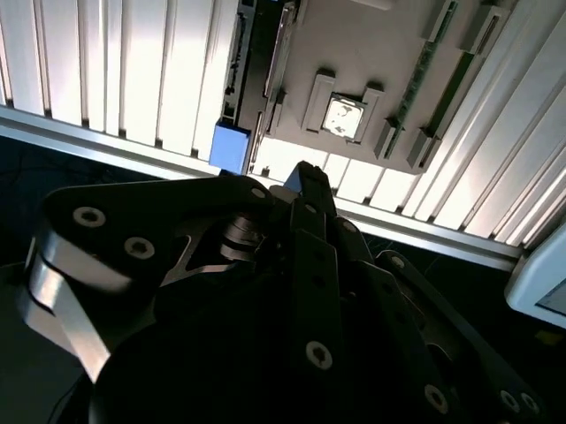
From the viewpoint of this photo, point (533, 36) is 30.2 centimeters away.
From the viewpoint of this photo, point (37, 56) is 33.8 centimeters away.
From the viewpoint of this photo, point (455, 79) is 31.4 centimeters away.
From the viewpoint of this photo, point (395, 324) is 8.1 centimeters away.
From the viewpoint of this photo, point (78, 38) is 32.7 centimeters away.
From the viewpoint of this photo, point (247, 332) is 7.3 centimeters away.
